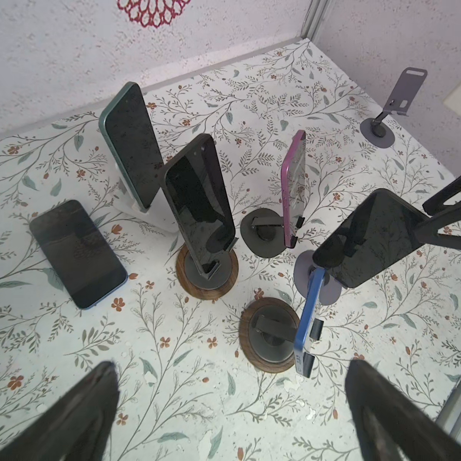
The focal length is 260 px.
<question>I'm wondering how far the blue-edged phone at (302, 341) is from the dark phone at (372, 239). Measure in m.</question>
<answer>about 0.159 m</answer>
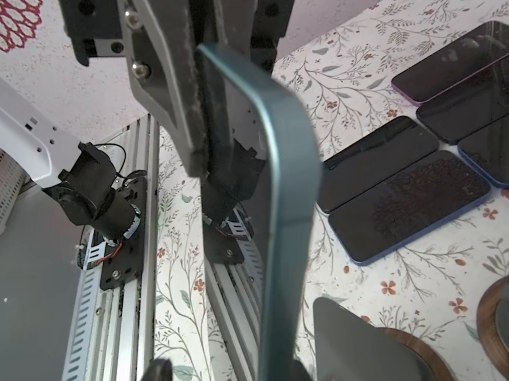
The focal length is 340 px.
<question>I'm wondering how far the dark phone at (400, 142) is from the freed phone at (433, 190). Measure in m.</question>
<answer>about 0.074 m</answer>
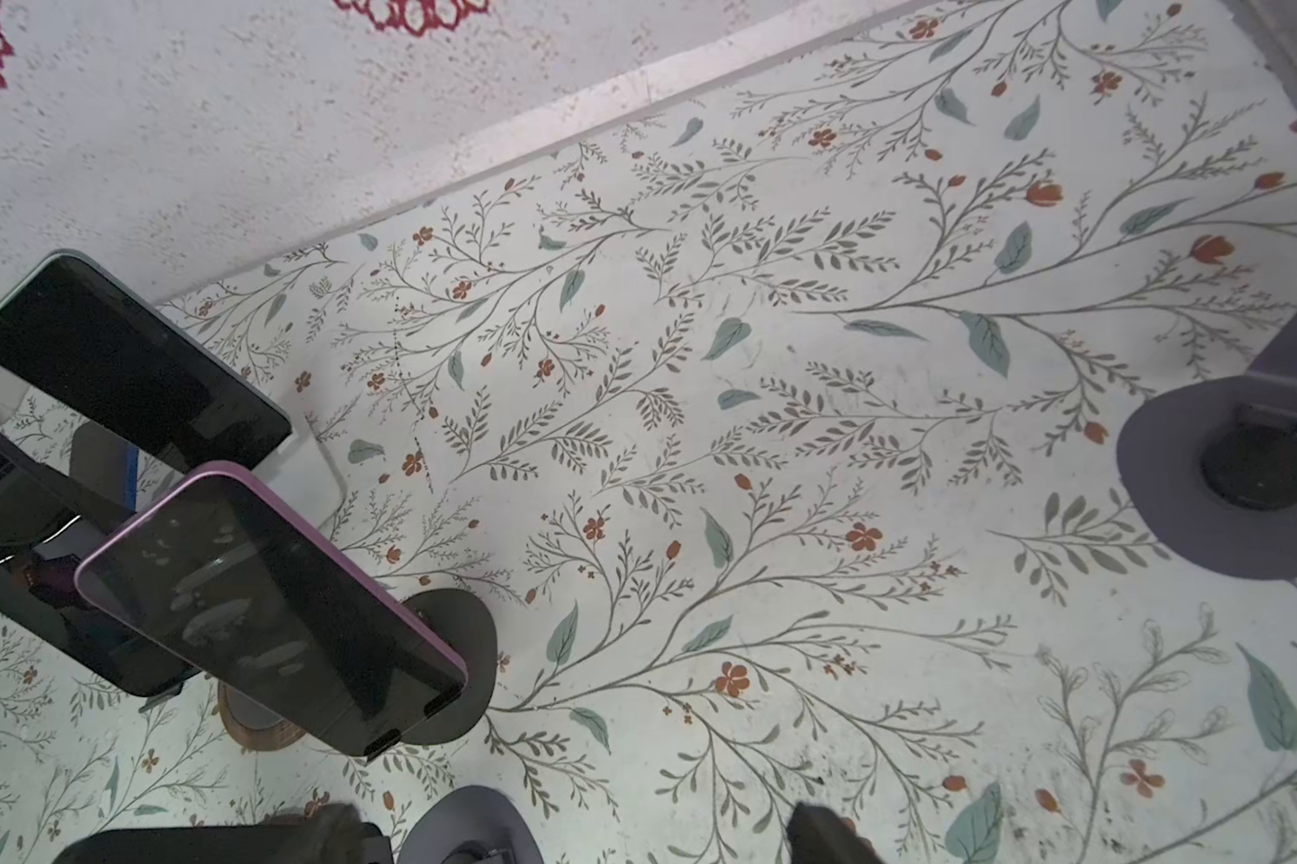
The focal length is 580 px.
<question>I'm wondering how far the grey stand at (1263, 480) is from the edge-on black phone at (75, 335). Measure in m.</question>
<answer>about 0.553 m</answer>
